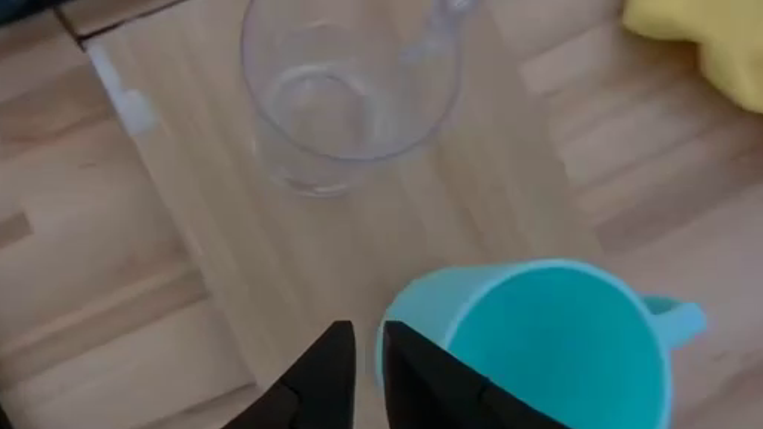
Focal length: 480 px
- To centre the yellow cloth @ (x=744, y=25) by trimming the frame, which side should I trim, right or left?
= left
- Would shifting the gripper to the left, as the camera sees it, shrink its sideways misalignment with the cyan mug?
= no
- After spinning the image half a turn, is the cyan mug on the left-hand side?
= yes
